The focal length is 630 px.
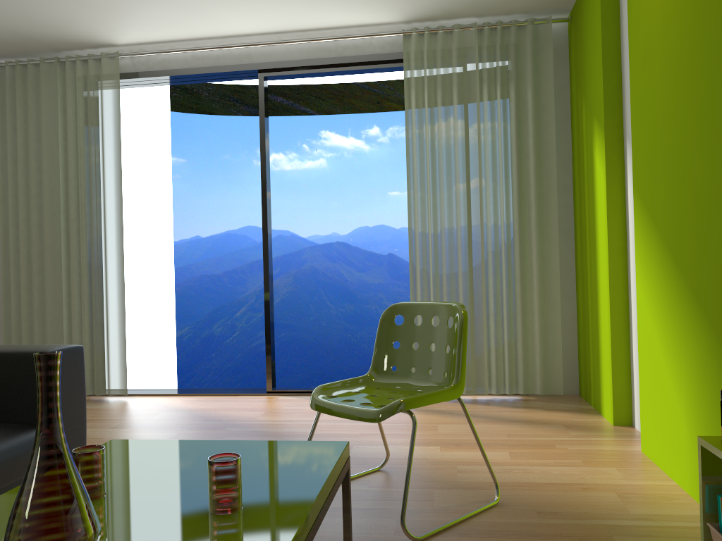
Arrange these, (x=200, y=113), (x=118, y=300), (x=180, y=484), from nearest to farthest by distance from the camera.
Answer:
(x=180, y=484) → (x=118, y=300) → (x=200, y=113)

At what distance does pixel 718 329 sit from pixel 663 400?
671mm

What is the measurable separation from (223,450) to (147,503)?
1.47 ft

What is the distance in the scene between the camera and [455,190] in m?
4.36

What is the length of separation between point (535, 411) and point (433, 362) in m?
1.67

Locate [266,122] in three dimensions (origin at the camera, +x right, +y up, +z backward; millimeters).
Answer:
(-714, 1127, -4746)

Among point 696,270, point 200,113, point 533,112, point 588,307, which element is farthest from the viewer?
point 200,113

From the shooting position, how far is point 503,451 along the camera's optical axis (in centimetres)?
304

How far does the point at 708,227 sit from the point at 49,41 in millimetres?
4475

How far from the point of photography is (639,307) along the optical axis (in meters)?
2.93

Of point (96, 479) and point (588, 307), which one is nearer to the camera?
point (96, 479)

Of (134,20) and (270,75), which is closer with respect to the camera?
(134,20)

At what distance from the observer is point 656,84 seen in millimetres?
2616

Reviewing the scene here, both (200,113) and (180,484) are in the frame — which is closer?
(180,484)

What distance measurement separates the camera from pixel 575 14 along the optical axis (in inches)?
162

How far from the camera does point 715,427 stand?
2.14 metres

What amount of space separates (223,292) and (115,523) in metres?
9.48

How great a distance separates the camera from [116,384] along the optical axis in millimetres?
4670

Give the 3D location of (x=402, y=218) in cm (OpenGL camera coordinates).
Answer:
(72, 90, -1073)

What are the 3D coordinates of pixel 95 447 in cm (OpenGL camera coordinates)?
(-67, -45, -158)

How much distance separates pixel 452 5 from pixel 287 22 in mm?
1127

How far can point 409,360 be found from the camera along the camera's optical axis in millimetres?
2595

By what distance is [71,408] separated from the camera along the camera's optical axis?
2506 millimetres
